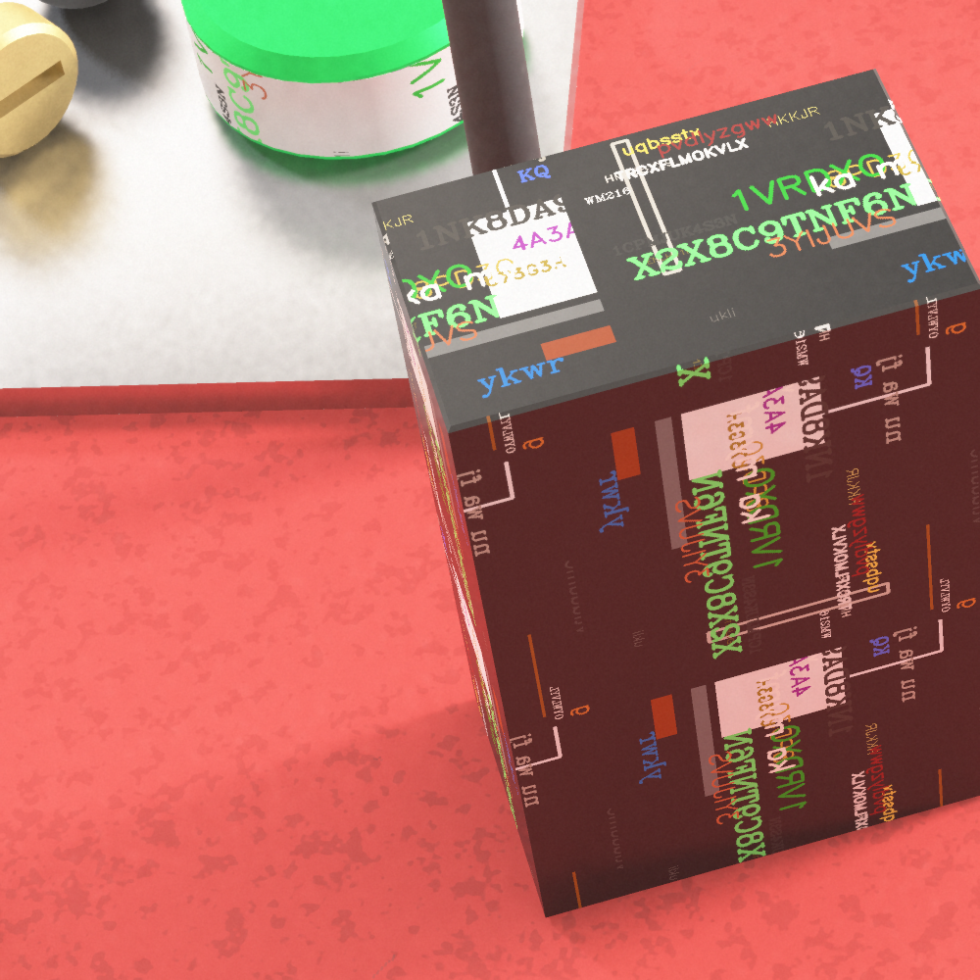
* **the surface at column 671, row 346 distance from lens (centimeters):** 64.3
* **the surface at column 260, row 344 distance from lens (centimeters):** 86.0
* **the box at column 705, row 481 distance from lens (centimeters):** 66.3
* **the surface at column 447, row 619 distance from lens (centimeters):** 81.1
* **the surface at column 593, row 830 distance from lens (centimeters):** 73.5
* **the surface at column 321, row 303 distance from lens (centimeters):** 86.7
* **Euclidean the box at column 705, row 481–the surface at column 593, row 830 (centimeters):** 10.3
